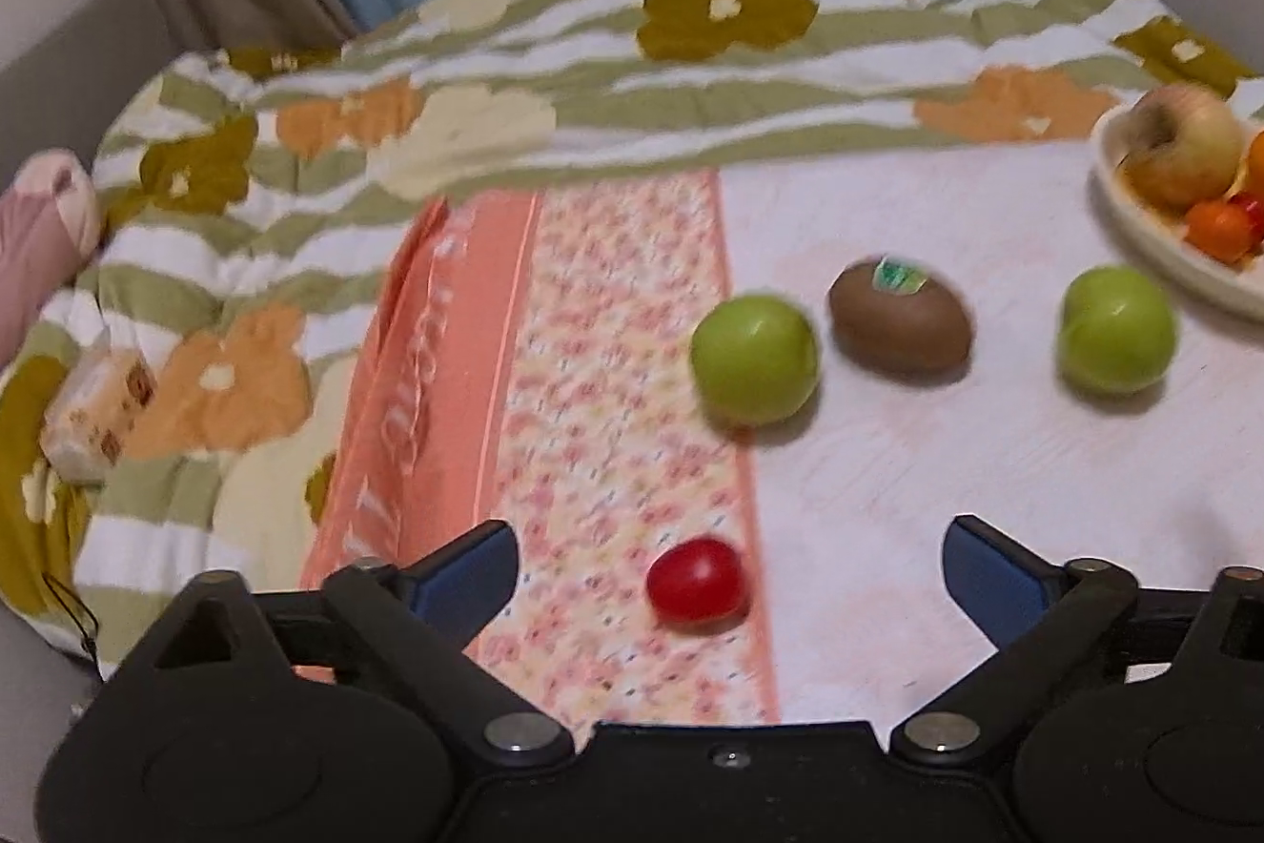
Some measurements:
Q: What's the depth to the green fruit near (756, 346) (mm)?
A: 267
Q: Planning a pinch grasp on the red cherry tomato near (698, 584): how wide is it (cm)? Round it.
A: 3
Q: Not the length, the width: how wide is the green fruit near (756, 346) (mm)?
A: 50
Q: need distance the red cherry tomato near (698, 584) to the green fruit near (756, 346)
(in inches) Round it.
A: 4
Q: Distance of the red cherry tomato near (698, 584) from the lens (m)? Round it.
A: 0.23
